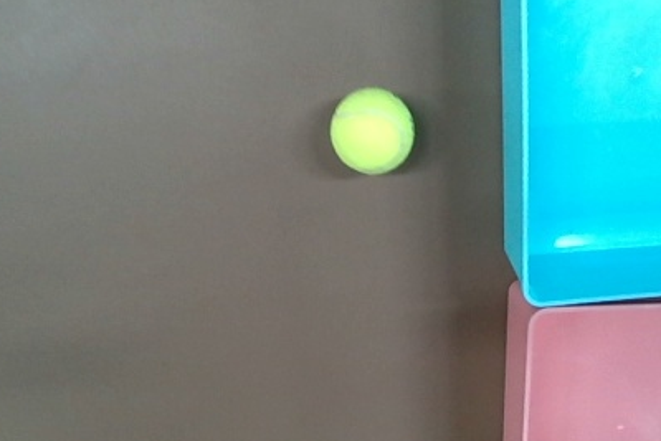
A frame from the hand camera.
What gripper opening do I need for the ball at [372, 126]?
approximately 6.5 centimeters
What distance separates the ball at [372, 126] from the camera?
approximately 48.2 centimeters
